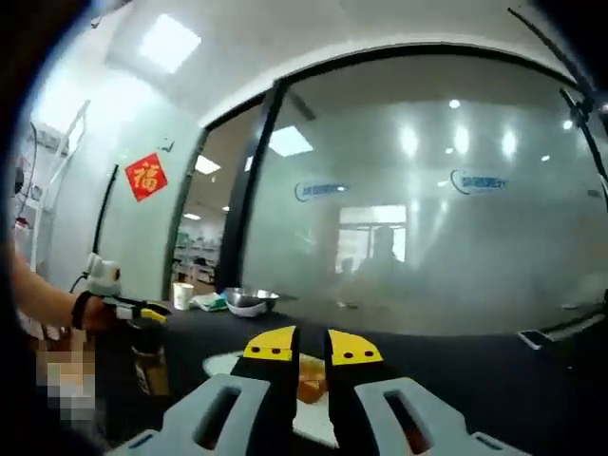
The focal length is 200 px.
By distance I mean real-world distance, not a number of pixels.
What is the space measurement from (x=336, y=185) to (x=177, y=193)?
4.704 ft

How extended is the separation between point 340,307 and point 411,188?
1.635ft

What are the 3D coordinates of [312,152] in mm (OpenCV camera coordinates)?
(-14, -379, 889)

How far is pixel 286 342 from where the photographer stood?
0.271 ft

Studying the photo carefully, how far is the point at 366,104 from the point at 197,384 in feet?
3.679

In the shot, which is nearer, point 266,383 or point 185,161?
point 266,383

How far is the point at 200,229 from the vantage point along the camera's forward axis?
1.295 m

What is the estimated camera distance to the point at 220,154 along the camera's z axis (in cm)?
139.6

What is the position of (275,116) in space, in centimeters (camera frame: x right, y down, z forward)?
(-24.7, -73.9, 109.7)

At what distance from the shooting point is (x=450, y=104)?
0.613 m

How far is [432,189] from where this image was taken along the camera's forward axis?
24.15 inches

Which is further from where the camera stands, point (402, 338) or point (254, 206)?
point (254, 206)

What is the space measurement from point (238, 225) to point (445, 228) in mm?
886

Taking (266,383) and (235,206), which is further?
(235,206)

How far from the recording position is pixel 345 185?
775 mm

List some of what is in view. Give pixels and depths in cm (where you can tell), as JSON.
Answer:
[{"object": "bottle", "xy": [152, 369]}, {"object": "toast", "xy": [310, 385], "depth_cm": 19.5}]

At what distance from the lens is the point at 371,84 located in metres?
0.825

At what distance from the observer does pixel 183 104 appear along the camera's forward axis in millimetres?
1344
